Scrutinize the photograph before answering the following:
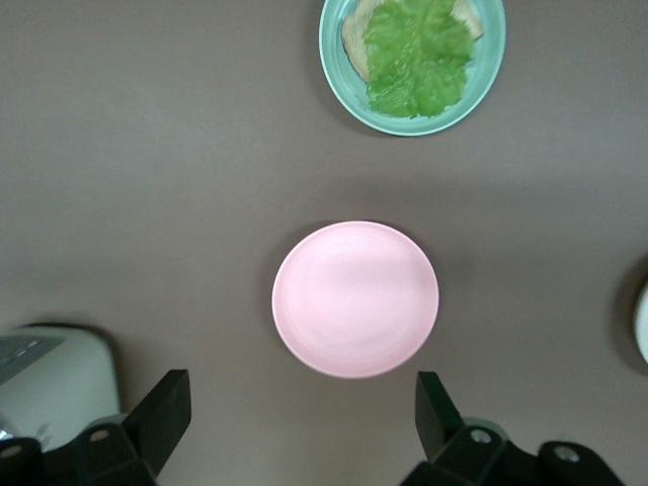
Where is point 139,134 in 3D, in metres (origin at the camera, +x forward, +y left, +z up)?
(0.450, 0.217, 0.131)

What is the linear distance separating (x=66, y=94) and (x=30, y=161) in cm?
8.9

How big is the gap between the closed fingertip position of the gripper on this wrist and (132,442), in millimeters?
71

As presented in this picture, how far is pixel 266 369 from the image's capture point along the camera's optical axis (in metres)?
0.512

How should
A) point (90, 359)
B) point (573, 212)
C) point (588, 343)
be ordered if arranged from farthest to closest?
point (588, 343) → point (573, 212) → point (90, 359)

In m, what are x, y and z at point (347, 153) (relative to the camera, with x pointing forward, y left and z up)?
(0.463, -0.024, 0.111)

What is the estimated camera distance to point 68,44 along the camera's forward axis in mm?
430

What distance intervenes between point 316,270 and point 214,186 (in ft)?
0.518

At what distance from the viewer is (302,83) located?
17.57 inches

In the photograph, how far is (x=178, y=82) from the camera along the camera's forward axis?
441 mm

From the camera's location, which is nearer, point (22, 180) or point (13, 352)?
point (13, 352)

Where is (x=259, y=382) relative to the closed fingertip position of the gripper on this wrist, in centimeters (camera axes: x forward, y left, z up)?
(35.1, 7.9, -11.5)

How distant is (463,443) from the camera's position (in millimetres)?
102

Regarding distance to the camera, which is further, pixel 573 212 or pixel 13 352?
pixel 573 212

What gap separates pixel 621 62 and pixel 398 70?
0.881 feet

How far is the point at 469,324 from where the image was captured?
509 millimetres

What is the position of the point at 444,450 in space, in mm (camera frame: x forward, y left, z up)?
(101, -31, -53)

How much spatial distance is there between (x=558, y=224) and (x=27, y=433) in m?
0.607

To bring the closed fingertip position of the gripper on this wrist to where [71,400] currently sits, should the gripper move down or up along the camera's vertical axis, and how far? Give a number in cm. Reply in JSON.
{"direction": "down", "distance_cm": 9.8}

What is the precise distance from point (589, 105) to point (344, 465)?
55.8 centimetres

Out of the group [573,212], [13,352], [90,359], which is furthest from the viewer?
[573,212]

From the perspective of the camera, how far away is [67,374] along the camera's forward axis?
1.357 feet

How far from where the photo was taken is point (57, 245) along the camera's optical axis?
1.548ft

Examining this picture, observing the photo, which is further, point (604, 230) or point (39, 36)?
point (604, 230)

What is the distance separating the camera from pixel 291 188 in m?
0.469

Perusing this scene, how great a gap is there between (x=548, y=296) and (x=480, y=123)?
23.9 centimetres

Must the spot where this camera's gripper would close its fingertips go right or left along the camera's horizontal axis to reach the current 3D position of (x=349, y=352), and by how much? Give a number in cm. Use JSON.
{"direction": "right", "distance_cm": 3.9}
